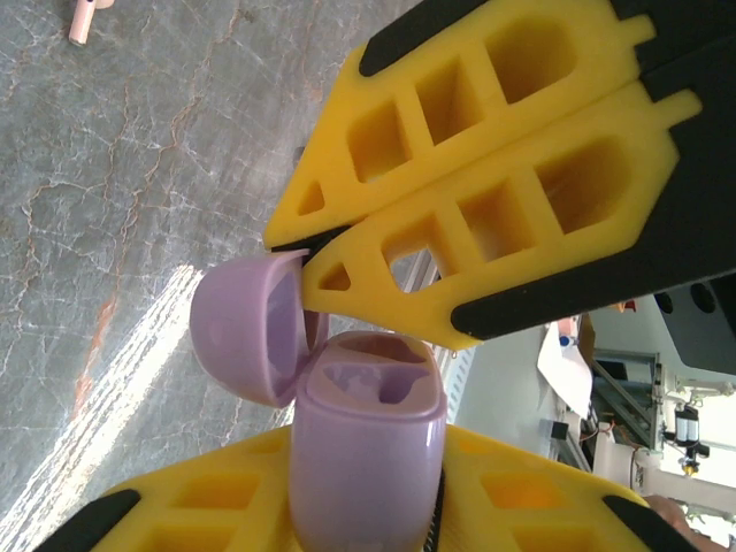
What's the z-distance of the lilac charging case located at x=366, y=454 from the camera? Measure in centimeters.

Maybe 5 cm.

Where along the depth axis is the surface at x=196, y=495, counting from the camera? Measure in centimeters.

About 7 cm.

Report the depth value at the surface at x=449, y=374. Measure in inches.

18 in, roughly.

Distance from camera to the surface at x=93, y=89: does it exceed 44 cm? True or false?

false

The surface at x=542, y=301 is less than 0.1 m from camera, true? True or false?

true

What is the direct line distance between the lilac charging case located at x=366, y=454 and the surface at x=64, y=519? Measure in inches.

Best guess: 8 in.

